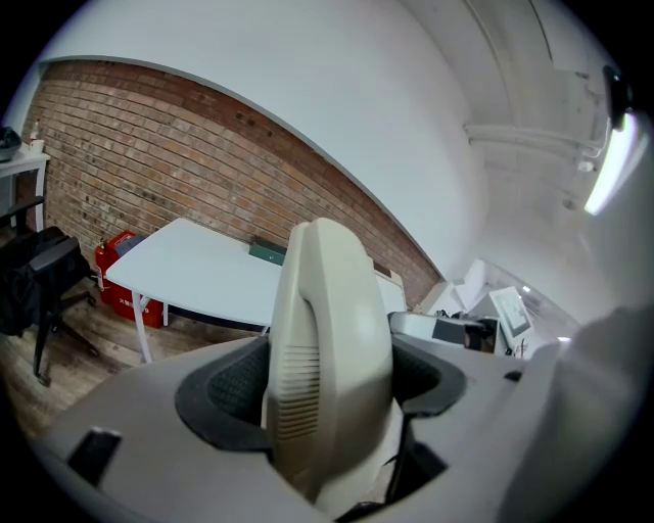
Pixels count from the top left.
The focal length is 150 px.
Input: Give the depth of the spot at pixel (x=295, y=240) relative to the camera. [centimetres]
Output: The spot at pixel (x=295, y=240) lies at roughly 11.2 cm from the camera.
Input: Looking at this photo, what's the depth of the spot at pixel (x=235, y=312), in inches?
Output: In camera coordinates, the spot at pixel (x=235, y=312) has a depth of 17.2 in.
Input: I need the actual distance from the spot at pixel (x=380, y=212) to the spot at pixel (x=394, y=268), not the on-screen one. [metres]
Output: Between the spot at pixel (x=380, y=212) and the spot at pixel (x=394, y=268), the distance is 0.731 m.
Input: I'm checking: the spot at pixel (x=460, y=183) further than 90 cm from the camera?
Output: yes
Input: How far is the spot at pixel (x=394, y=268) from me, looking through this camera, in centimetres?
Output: The distance between the lens and the spot at pixel (x=394, y=268) is 167.1 cm.
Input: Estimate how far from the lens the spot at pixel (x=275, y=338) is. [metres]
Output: From the lens, the spot at pixel (x=275, y=338) is about 0.094 m away.
